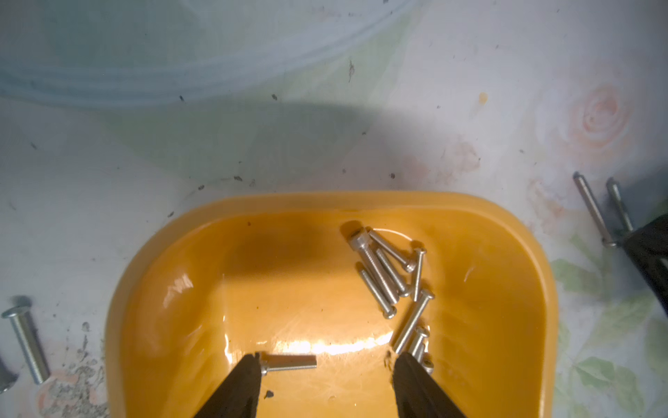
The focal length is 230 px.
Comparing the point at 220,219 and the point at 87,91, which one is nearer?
the point at 220,219

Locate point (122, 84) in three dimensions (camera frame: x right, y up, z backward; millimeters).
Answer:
(-107, 69, -123)

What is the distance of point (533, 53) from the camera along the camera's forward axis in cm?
14.6

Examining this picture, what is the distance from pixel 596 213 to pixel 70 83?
1.076 feet

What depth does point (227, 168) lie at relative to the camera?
0.435ft

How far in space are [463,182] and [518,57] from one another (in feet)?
0.257

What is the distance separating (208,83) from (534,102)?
0.198 meters

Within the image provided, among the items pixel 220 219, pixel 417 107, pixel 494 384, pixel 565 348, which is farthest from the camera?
pixel 565 348

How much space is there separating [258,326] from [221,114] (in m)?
0.116

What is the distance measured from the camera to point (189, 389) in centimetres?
11.2

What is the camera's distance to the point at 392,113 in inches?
5.50

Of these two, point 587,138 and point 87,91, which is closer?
point 87,91

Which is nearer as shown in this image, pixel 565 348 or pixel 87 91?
pixel 87 91

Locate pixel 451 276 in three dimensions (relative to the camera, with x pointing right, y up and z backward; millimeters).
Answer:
(75, -29, -141)

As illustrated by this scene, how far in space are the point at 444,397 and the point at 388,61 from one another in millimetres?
152

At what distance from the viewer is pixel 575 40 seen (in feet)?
0.486

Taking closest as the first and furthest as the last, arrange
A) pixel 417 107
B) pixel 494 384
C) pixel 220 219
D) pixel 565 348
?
pixel 220 219 → pixel 494 384 → pixel 417 107 → pixel 565 348

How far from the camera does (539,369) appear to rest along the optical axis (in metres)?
0.092

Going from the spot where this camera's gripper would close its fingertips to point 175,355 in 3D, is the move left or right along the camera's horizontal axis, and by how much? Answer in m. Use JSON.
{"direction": "left", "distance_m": 0.066}

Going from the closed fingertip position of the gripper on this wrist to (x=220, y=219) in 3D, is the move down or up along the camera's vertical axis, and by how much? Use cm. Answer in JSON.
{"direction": "up", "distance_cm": 5.2}

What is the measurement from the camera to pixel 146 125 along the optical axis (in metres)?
0.126

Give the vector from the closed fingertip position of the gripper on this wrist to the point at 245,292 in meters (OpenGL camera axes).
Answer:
(-0.048, 0.013, -0.042)

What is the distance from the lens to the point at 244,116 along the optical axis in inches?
5.15

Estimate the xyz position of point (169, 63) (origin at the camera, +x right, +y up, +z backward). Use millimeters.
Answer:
(-83, 80, -124)

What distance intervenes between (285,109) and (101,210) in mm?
113

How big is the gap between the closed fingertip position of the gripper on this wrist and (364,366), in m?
0.071

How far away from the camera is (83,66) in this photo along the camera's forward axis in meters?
0.120
